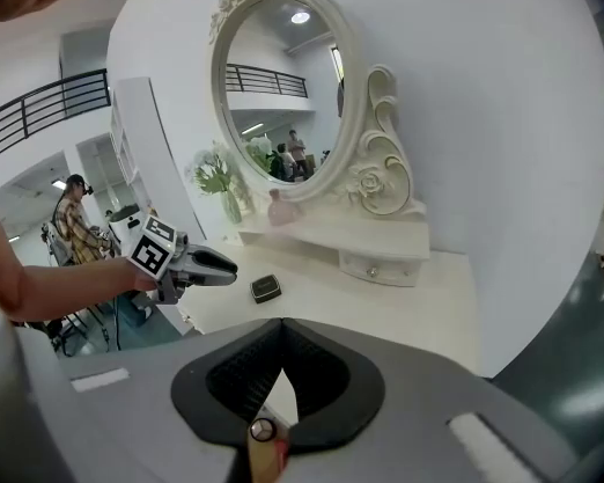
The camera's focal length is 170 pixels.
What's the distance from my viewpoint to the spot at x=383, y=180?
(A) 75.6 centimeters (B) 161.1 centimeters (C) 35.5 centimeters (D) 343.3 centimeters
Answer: C
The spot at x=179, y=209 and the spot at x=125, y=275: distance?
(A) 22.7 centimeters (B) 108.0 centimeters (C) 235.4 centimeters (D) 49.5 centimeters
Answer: B
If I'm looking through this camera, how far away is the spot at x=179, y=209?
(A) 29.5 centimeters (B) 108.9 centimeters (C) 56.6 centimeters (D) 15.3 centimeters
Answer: B
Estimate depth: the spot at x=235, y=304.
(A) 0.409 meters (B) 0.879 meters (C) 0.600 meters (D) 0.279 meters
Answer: A
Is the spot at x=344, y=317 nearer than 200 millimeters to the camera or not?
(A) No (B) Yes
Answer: A
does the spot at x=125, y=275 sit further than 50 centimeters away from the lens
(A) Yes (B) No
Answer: B
